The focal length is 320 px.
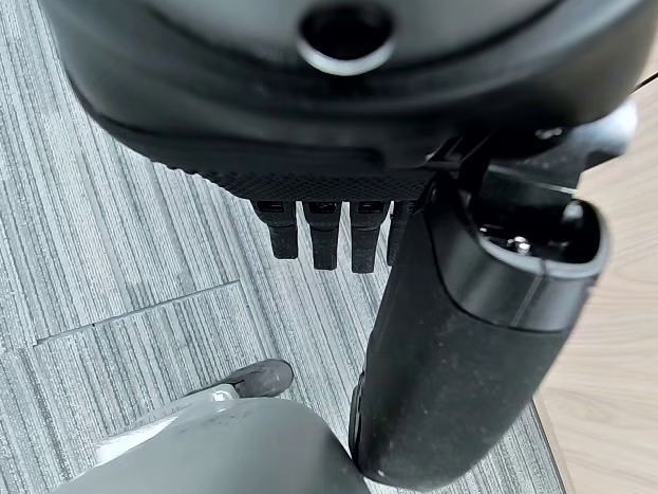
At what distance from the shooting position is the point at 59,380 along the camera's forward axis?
0.51m

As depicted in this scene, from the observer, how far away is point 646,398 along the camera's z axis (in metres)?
0.46

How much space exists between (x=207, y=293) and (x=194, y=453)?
509 mm

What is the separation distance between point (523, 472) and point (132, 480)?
0.83 meters

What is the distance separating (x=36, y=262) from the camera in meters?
0.53

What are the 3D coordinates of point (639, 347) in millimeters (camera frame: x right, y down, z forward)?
(466, 150, 450)

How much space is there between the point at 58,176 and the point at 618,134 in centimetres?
70.7

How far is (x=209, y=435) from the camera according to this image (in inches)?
3.94

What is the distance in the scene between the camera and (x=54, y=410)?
500 mm

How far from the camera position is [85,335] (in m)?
0.52

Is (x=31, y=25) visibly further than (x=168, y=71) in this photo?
Yes

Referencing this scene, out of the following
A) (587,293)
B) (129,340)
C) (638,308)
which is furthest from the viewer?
(129,340)

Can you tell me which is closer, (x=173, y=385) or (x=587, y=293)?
(x=587, y=293)

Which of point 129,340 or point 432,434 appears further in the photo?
point 129,340

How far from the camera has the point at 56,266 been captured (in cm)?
53.2

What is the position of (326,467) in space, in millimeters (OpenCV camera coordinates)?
(-1, 60, 86)

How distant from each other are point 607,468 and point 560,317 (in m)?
0.81

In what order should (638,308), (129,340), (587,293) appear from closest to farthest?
(587,293) < (638,308) < (129,340)

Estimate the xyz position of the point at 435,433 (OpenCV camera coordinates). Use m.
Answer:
(0.023, 0.040, 0.067)

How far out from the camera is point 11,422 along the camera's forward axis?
0.49 metres

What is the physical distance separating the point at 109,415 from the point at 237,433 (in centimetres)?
56.2

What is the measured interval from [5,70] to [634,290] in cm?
104.8

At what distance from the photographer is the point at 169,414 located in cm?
52.3
